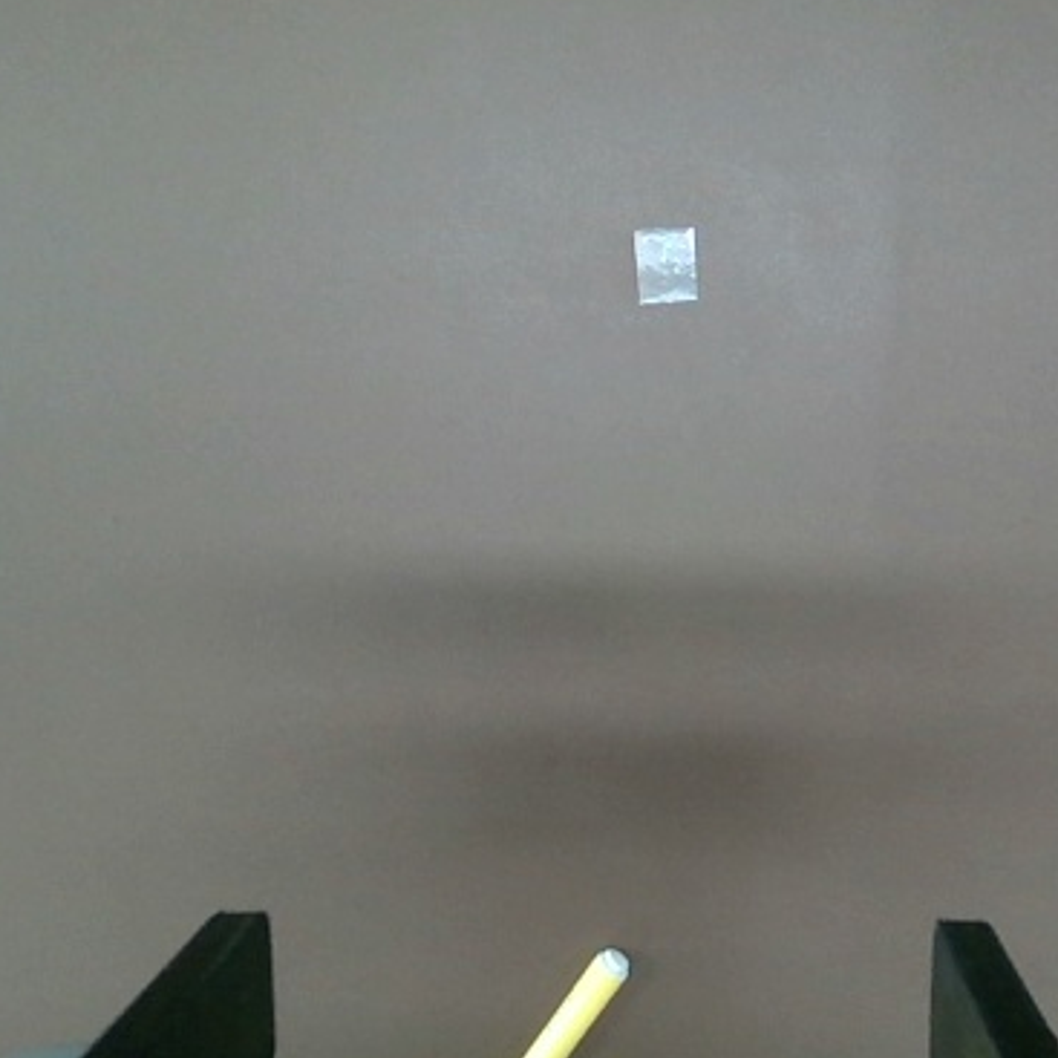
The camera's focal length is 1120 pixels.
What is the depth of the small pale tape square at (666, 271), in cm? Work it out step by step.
Actual size: about 3.1 cm
Edges: (663, 227), (669, 305)
Size in pixels = sqrt((669 - 663)^2 + (305 - 227)^2) = 78 px
Depth = focal length * actual size / size in pixels = 1120 * 3.1 / 78 = 44.5 cm
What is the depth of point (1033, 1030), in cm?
11.9
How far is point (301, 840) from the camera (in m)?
0.481
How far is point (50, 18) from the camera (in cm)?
44.1
